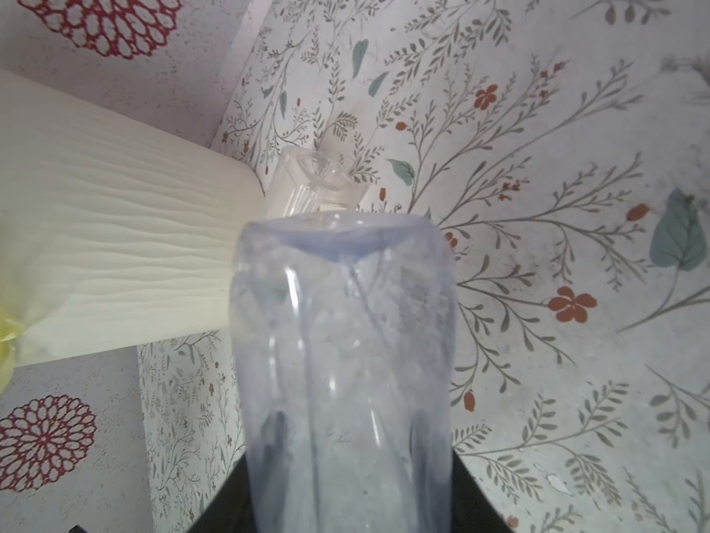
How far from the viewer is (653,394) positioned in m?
0.136

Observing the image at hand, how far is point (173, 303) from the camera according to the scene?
0.957ft

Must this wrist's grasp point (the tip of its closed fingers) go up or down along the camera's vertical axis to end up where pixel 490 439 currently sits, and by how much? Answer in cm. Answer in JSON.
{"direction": "down", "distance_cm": 4.9}

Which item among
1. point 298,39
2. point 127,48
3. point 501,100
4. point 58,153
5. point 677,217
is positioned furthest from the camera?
point 127,48

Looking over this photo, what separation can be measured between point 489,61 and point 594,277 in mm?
138

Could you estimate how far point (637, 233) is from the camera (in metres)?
0.141

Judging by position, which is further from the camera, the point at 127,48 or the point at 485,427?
the point at 127,48

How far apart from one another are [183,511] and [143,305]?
43.0cm

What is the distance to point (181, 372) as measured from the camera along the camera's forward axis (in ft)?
1.764

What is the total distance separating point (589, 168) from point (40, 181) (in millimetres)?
348

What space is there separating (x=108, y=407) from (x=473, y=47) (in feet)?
3.204

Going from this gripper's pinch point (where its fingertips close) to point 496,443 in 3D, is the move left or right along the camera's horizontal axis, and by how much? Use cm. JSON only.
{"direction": "right", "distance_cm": 8.6}

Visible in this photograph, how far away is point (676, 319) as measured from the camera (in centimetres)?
13.2

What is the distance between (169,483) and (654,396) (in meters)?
0.712

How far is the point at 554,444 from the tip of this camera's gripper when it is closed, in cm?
13.2

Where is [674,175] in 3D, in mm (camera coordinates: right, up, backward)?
(142, 38, -133)

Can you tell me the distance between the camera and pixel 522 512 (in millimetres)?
169

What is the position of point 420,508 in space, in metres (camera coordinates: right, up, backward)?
(0.017, -0.060, -0.080)

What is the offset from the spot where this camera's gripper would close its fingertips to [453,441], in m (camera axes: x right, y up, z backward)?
(0.066, -0.058, -0.101)

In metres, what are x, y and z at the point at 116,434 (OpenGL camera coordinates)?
(-0.570, -0.375, -0.707)

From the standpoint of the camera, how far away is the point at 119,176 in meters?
0.245

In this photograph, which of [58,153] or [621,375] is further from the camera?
[58,153]

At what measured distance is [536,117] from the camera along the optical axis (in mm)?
169

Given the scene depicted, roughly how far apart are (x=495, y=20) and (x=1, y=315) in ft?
1.216

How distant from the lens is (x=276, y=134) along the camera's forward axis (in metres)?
0.352

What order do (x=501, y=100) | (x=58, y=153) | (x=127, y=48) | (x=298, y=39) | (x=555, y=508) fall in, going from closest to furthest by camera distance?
(x=555, y=508)
(x=501, y=100)
(x=58, y=153)
(x=298, y=39)
(x=127, y=48)

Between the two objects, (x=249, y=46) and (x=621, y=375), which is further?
(x=249, y=46)
